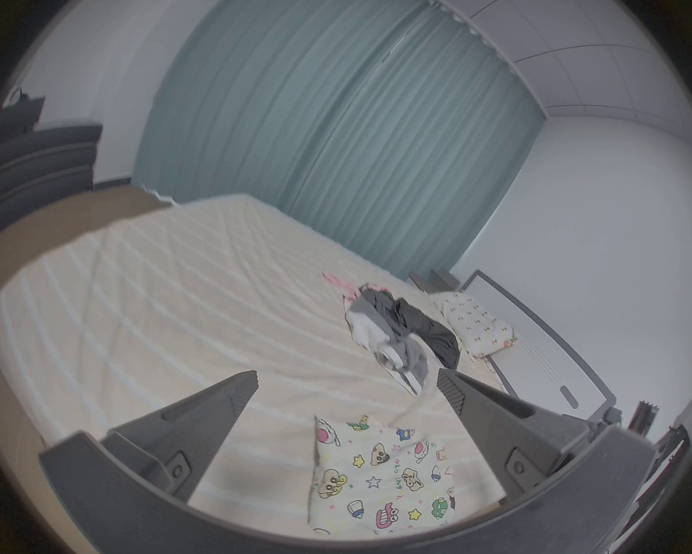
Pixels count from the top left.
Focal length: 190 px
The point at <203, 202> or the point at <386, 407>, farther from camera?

The point at <203, 202>.

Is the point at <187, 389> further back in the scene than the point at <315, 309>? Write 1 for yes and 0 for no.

0

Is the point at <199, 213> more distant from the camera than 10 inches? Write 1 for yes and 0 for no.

1

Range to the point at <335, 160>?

About 53.4 inches.

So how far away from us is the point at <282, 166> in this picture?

About 53.1 inches.

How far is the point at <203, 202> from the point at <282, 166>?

About 31.4 inches.

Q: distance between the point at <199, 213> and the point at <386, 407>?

About 37.6 inches.

